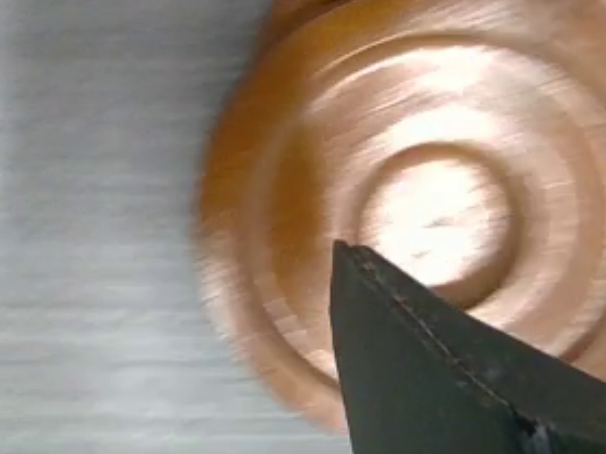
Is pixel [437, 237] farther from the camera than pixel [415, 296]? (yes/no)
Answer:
yes
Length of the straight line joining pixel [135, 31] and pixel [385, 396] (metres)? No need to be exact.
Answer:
About 0.12 m, straight-line.
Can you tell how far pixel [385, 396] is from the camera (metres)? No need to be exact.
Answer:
The camera is 0.12 m from pixel [385, 396].
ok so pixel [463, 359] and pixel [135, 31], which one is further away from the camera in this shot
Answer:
Pixel [135, 31], it's more distant.
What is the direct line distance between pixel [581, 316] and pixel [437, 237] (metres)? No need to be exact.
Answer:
approx 0.04 m
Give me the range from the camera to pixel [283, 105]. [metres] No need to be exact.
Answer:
Estimated at 0.19 m.
